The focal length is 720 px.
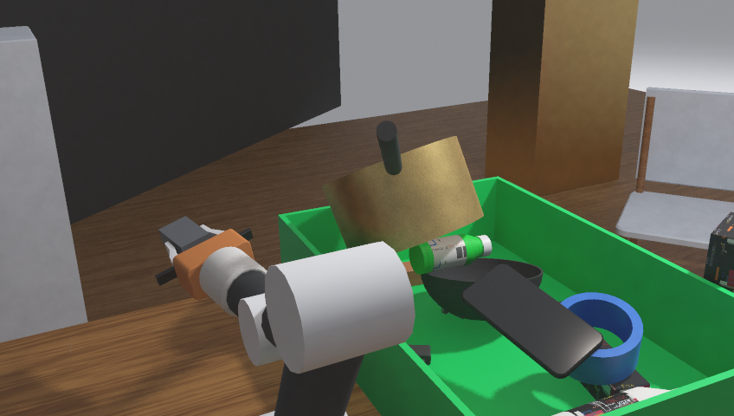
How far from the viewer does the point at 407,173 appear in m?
0.901

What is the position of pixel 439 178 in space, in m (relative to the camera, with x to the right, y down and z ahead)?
(0.092, -0.038, 0.914)

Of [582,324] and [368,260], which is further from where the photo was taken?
[582,324]

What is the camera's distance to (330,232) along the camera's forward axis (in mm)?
1132

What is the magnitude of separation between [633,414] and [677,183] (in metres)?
2.184

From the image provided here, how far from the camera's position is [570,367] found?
764mm

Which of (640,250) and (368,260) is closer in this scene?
(368,260)

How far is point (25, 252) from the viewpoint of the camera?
1966 mm

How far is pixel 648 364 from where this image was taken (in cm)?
90.6

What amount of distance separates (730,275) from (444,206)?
0.350m

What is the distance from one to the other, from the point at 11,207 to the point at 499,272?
5.012 feet

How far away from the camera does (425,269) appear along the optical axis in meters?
0.957

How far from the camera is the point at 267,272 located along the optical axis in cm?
44.0

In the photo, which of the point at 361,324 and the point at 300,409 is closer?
the point at 361,324

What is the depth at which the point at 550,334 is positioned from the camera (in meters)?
0.796

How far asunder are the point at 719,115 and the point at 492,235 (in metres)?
1.601

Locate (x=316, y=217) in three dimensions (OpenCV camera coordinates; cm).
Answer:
(-7.9, 1.4, 111.3)
